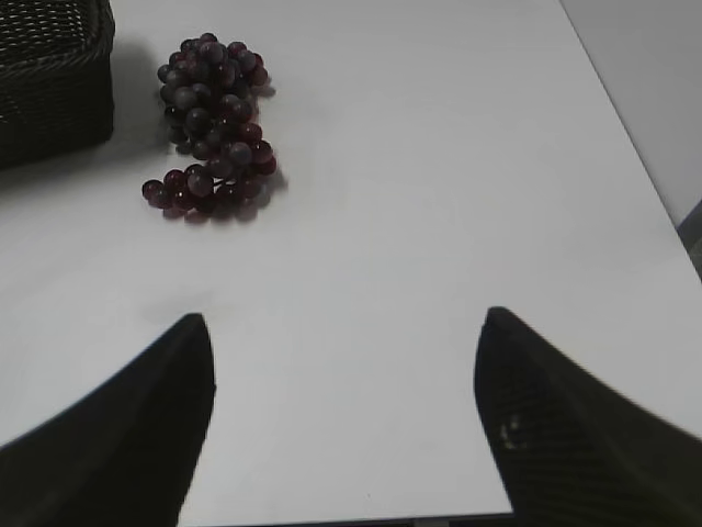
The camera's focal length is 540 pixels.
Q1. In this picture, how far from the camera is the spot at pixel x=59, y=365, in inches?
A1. 13.8 inches

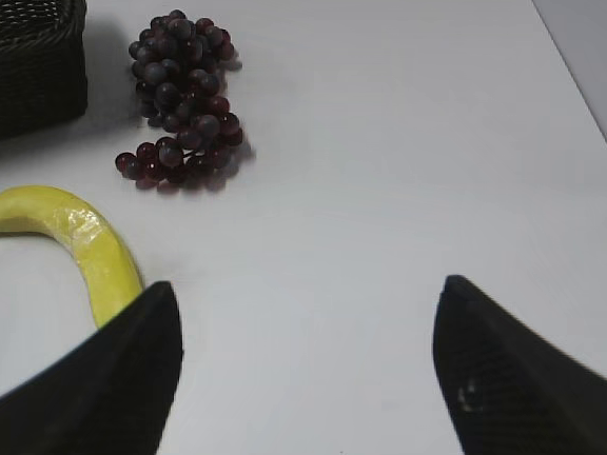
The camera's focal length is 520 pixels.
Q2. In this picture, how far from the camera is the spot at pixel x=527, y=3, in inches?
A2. 22.2 inches

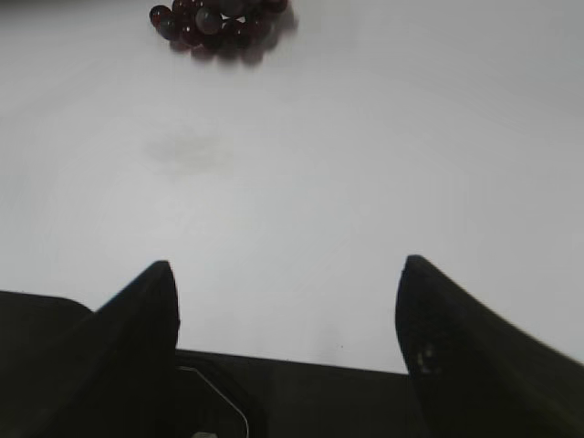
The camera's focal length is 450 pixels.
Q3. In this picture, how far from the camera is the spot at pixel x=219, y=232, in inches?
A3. 12.3 inches

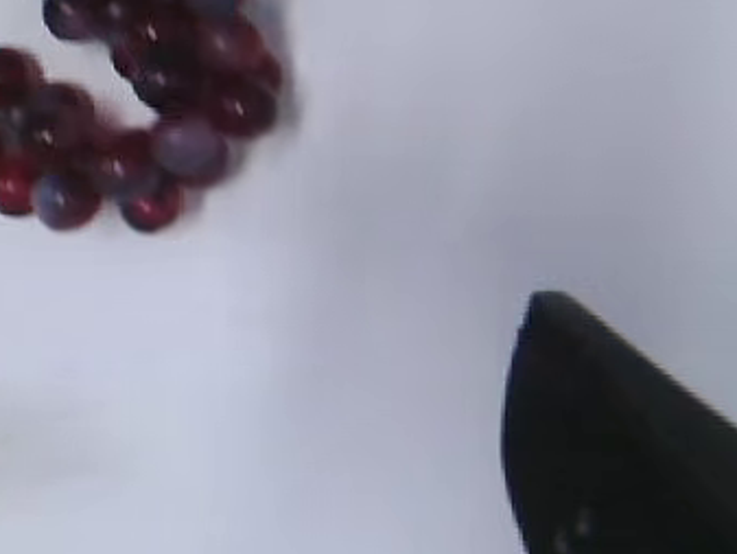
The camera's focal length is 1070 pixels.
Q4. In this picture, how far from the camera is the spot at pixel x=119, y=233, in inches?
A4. 12.6 inches

